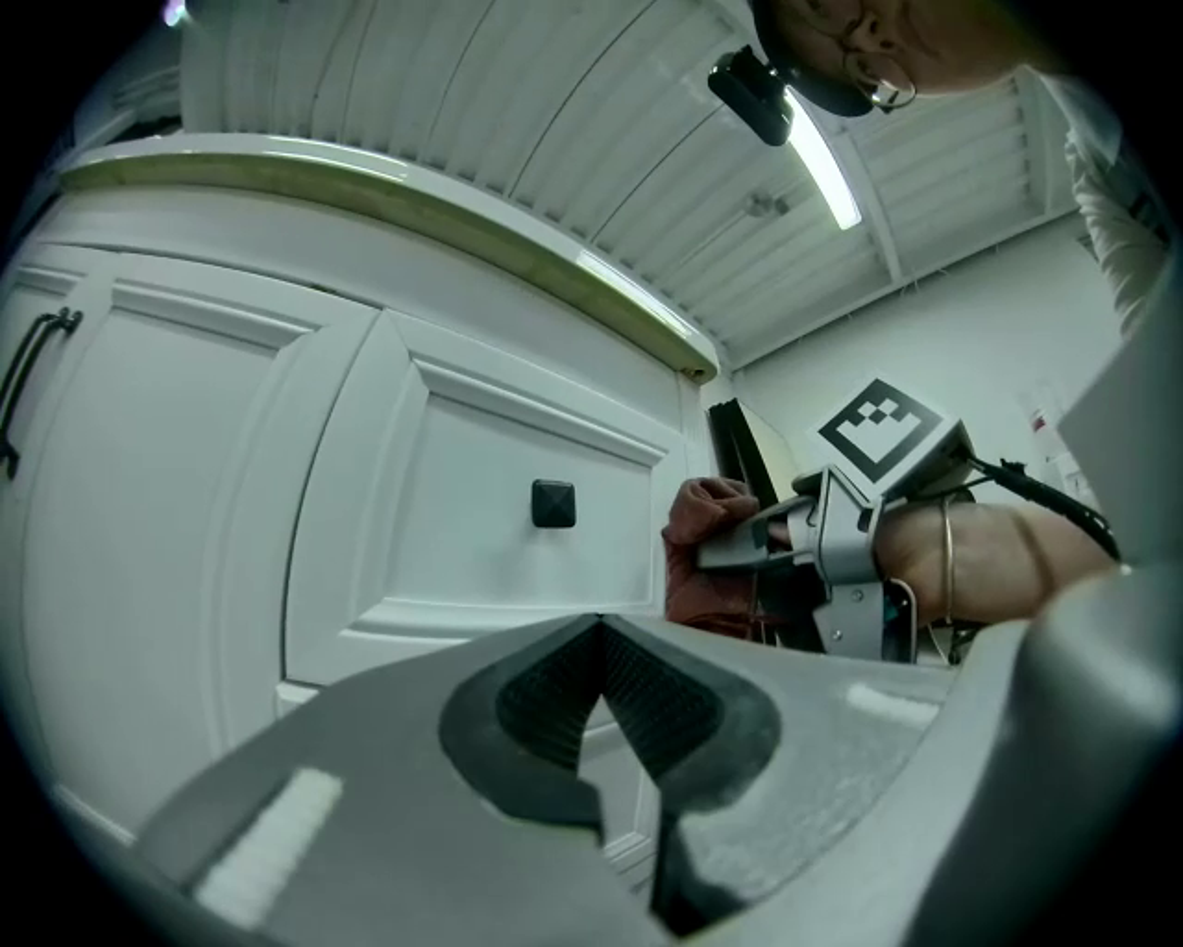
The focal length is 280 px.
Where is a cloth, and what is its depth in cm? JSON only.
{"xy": [695, 594], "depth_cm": 19.1}
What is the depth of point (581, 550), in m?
0.198
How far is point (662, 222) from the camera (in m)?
1.628
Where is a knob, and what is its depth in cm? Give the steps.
Pixel: (551, 500)
Edge pixels: (553, 481), (553, 528)
Size in pixels = 528 - 481 = 47 px
Real size ≈ 3.0 cm
Depth = focal length · real size / size in pixels = 280 · 3.0 / 47 = 17.9 cm
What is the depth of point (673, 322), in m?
0.292
